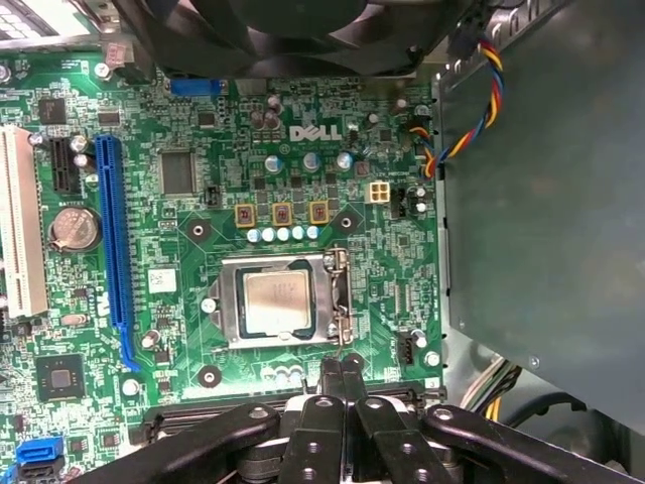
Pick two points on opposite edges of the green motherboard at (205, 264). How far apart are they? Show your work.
Actual span ≈ 20.0 cm
Opposite edges: (44, 264), (437, 264)
Span in the image = 437 - 44 = 393 px
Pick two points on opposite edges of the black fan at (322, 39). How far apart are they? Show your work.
Actual span ≈ 9.2 cm
Opposite edges: (139, 39), (441, 39)
Span in the image = 441 - 139 = 302 px
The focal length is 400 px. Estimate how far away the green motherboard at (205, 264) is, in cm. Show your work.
Depth = focal length * actual span / span in the image = 400 * 20.0 / 393 = 20.4 cm
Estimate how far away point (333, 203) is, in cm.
20.8
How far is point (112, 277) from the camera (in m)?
0.188
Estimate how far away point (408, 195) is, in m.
0.204
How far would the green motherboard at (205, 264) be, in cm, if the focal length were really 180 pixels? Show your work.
Depth = focal length * actual span / span in the image = 180 * 20.0 / 393 = 9.2 cm
